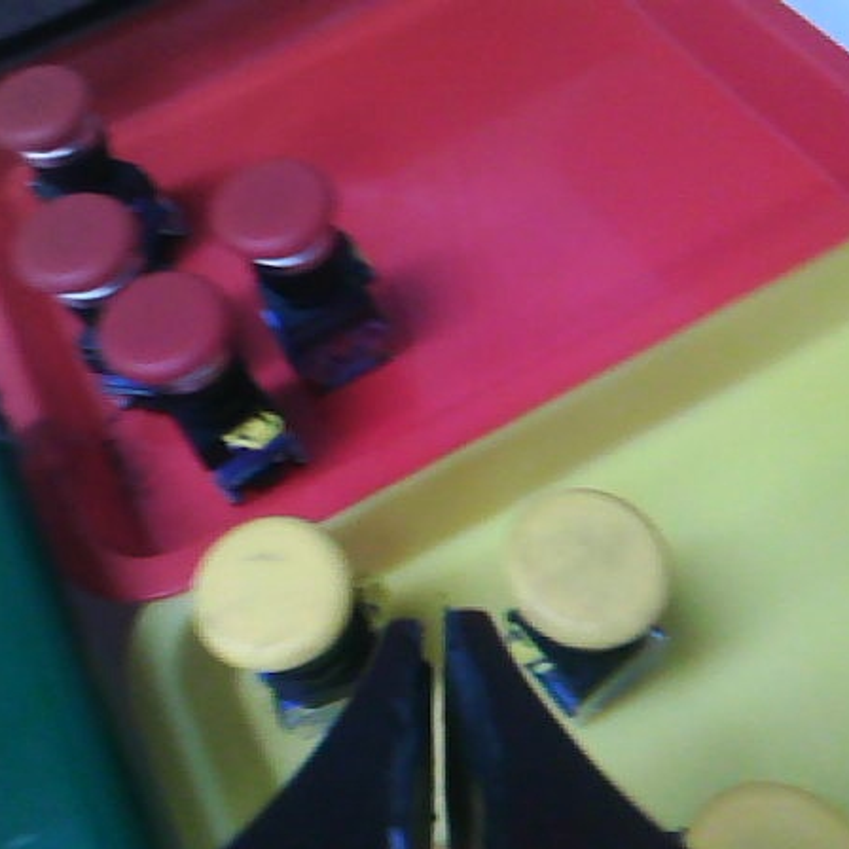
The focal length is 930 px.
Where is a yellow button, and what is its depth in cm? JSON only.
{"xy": [273, 596], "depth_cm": 21.7}
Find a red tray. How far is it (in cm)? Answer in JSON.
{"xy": [573, 175], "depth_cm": 37.7}
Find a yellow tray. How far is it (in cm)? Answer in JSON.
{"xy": [829, 446], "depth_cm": 30.2}
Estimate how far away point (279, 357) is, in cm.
34.5
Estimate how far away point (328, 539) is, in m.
0.225
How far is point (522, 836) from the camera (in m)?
0.068
